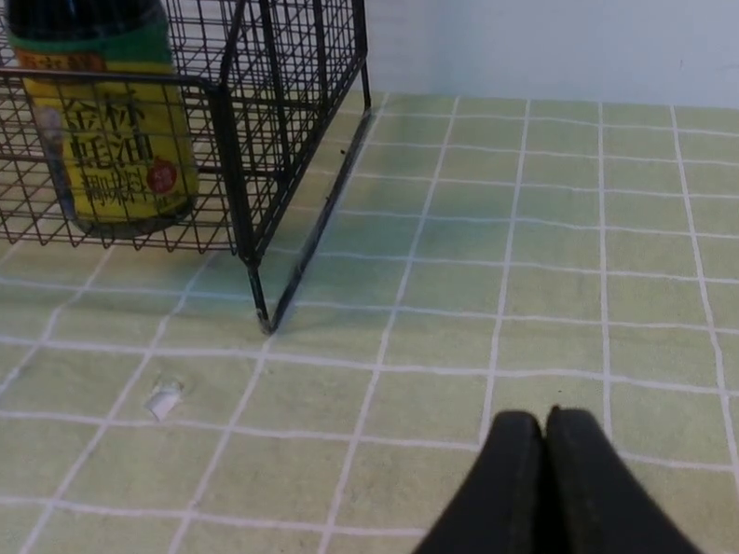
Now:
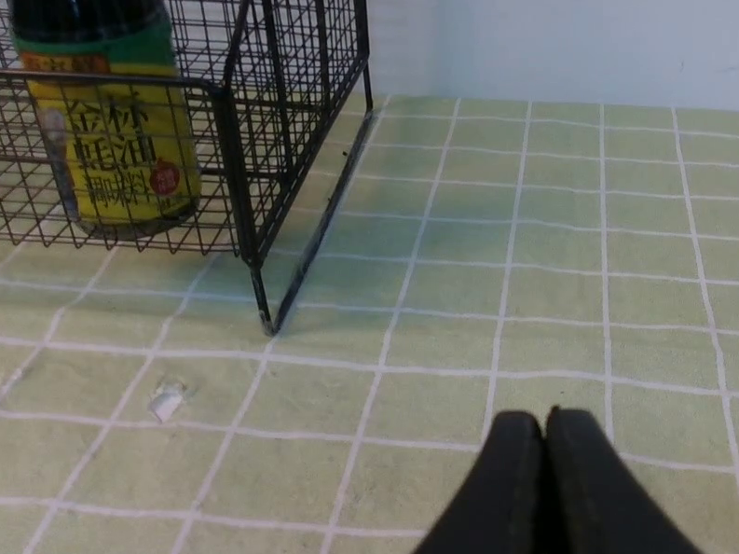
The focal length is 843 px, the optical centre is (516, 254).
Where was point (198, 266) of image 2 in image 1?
[195, 264]
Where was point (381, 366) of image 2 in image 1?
[379, 364]
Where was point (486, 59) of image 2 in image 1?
[485, 57]
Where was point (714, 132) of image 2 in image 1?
[713, 130]
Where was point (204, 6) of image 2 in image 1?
[201, 4]
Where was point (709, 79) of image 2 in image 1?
[708, 77]
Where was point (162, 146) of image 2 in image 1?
[159, 145]
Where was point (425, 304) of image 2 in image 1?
[423, 303]
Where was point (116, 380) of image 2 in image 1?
[114, 379]
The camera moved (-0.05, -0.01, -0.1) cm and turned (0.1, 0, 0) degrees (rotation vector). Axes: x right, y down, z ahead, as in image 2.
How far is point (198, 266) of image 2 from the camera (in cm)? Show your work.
In image 1: (195, 264)
Lens distortion: small
With the camera's turn undone = (195, 264) rotated by (-0.1, 0, 0) degrees = (195, 265)
Disparity in x = 195 - 198 = -3 px, too small to triangulate
Depth by eye ≈ 42.5 cm
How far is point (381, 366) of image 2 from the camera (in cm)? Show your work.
In image 1: (379, 364)
Lens distortion: small
With the camera's turn undone = (379, 364) rotated by (-0.1, 0, 0) degrees = (379, 365)
Disparity in x = 379 - 381 = -2 px, too small to triangulate
Depth by eye ≈ 36.8 cm
